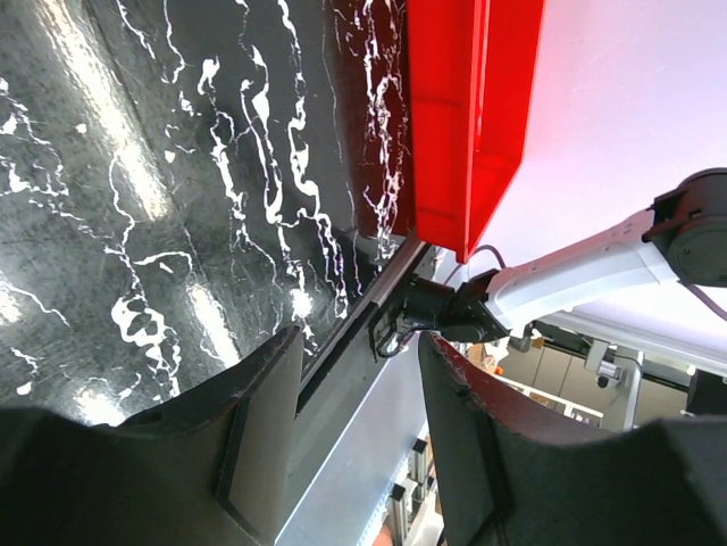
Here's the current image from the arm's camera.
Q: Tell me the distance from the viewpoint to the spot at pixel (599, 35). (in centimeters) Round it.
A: 60 cm.
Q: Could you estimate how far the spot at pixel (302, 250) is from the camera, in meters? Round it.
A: 0.38 m.
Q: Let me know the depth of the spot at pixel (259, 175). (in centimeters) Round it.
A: 31 cm.
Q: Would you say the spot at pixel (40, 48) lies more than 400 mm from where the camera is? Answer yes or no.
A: No.
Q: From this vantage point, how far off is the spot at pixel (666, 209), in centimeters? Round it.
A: 40 cm.
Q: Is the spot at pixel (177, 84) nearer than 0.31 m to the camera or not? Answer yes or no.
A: Yes.
